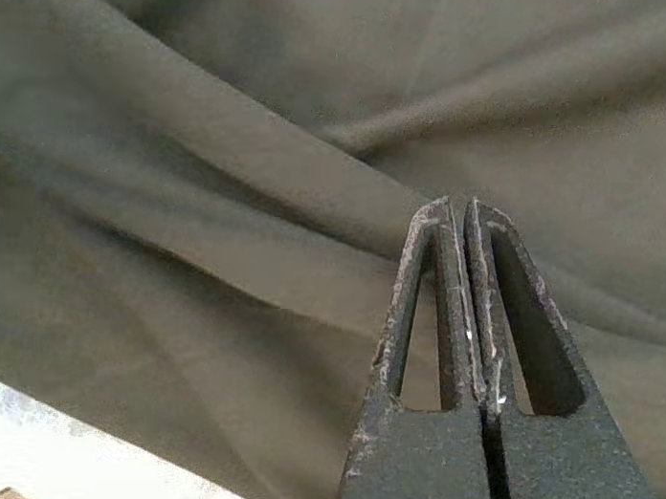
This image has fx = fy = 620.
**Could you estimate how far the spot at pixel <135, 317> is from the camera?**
From the lens, the spot at pixel <135, 317> is about 15.4cm away.

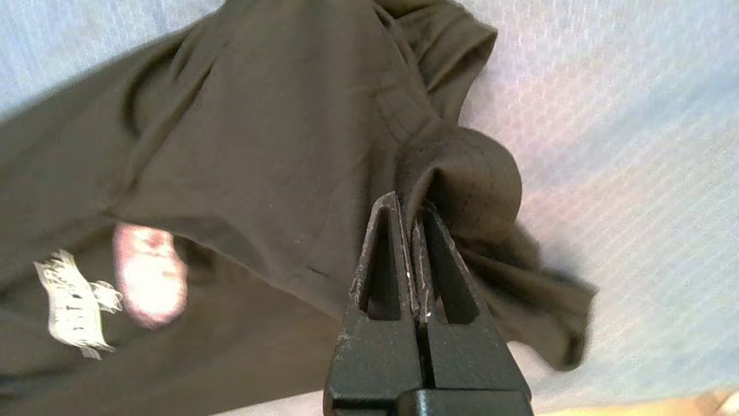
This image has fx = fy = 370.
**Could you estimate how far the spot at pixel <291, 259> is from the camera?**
From the lens, the spot at pixel <291, 259> is about 16.4cm away.

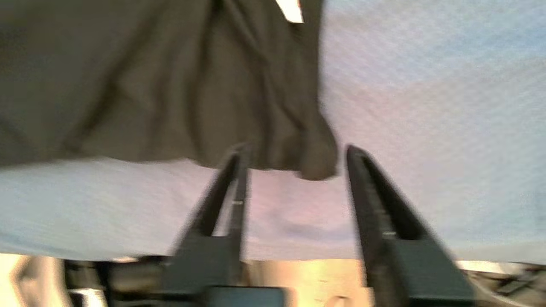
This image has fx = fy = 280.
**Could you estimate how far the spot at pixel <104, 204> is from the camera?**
From the lens, the spot at pixel <104, 204> is about 22.5cm away.

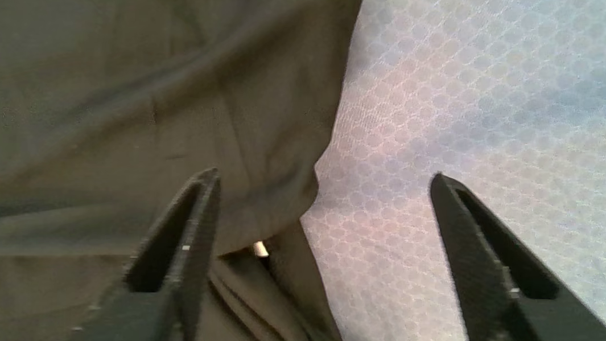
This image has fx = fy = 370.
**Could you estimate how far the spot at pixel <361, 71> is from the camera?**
From the lens, the spot at pixel <361, 71> is about 16.6cm away.

